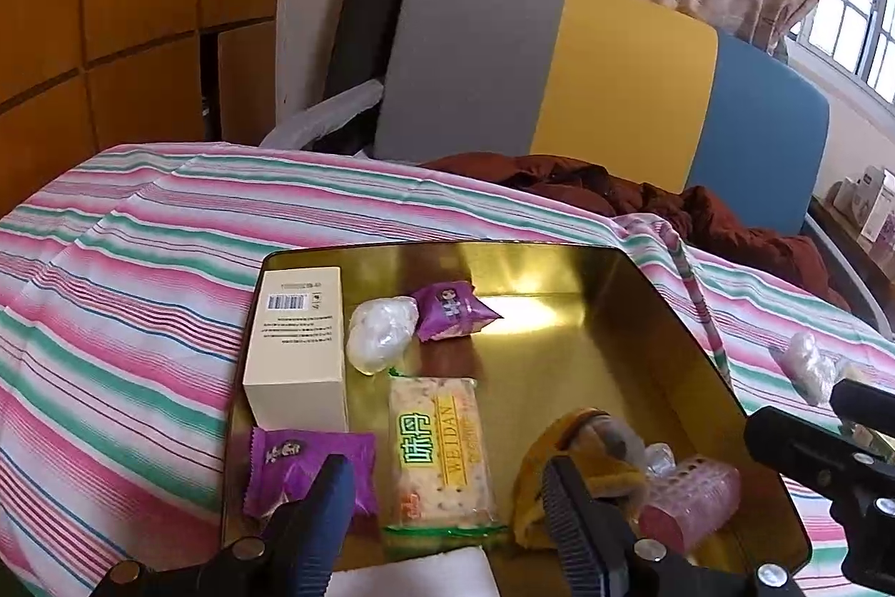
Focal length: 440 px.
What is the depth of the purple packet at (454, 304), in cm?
29.6
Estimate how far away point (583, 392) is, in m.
0.286
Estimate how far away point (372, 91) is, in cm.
89.1
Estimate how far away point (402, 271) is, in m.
0.311
